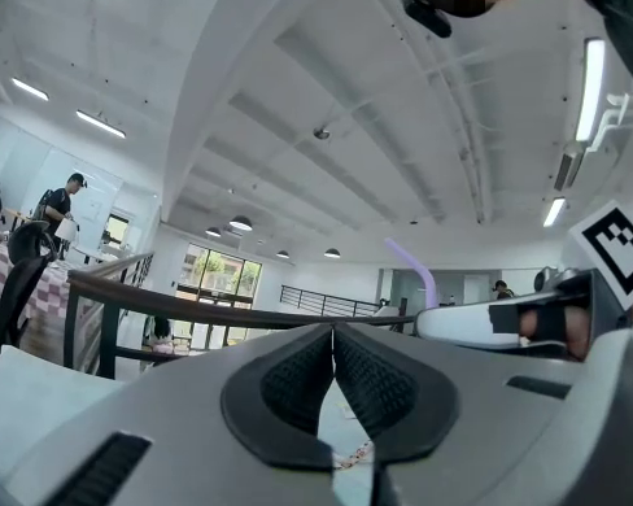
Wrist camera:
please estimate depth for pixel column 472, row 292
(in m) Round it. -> 4.4 m
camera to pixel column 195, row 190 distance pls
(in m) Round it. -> 5.2 m
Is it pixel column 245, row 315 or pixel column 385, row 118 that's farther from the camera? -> pixel column 385, row 118
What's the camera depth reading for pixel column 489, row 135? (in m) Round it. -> 1.7 m
